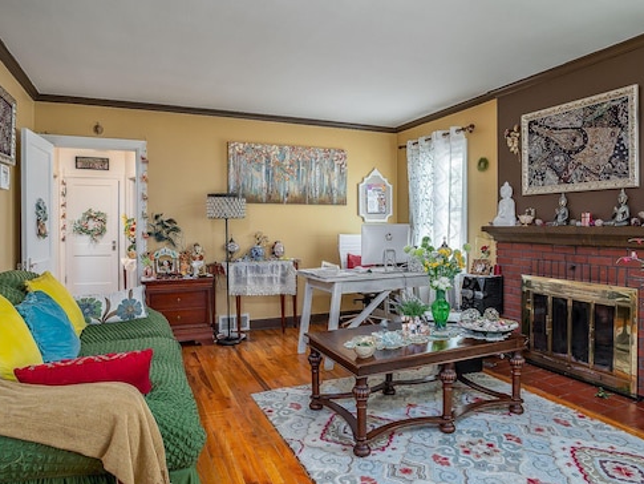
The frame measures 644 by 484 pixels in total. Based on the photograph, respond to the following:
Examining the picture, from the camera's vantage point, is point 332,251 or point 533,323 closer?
point 533,323

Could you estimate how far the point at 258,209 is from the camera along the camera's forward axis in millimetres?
5522

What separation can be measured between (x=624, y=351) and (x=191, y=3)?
3.68 meters

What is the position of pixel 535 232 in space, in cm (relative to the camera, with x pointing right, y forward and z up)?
(181, 384, 9)

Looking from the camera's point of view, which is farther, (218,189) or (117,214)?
(117,214)

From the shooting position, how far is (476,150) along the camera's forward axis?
475cm

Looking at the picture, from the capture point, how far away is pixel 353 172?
6.02 meters

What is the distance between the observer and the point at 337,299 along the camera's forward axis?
3.90 m

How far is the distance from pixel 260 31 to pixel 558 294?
121 inches

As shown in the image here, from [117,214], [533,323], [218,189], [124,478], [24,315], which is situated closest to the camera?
[124,478]

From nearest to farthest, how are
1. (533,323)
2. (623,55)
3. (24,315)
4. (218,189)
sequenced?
(24,315)
(623,55)
(533,323)
(218,189)

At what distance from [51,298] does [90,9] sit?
1733 millimetres

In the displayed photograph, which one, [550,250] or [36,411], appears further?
[550,250]

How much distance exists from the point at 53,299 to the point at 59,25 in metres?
1.76

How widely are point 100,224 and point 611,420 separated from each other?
6433 millimetres

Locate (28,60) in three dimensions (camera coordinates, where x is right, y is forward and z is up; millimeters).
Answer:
(-2310, 3705, 1433)

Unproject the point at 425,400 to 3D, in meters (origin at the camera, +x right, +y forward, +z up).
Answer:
(0.71, 3.14, -1.07)

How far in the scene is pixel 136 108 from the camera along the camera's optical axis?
5.00 m

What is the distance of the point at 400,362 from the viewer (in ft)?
8.32

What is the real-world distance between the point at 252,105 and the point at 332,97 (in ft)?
3.08

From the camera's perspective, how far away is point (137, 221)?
16.3 ft

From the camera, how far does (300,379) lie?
12.1 ft

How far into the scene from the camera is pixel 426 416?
9.21 ft
